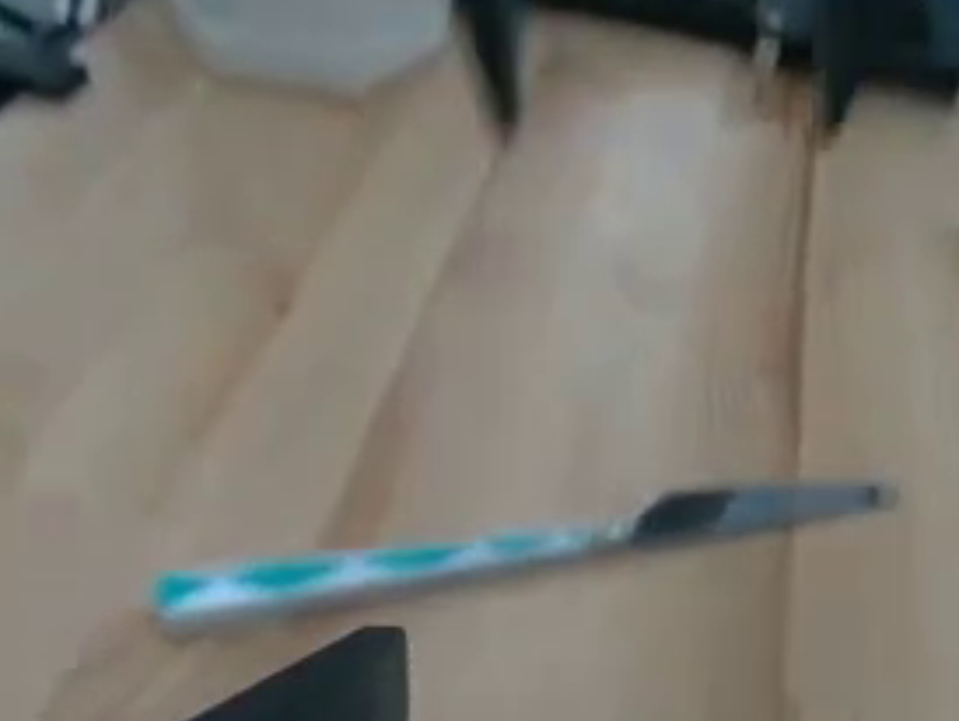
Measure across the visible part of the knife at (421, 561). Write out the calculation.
Physical span ~ 22.6 cm
Endpoints: (155, 604), (888, 487)
Apparent span = sqrt((888 - 155)**2 + (604 - 487)**2) = 742 px
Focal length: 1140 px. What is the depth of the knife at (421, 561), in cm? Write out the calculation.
Distance = focal length * physical span / apparent span = 1140 * 22.6 / 742 = 34.7 cm
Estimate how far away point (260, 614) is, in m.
0.305
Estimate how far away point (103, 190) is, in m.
0.432
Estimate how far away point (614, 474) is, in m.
0.365
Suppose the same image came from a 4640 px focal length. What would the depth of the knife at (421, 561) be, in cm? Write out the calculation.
Distance = focal length * physical span / apparent span = 4640 * 22.6 / 742 = 141.3 cm
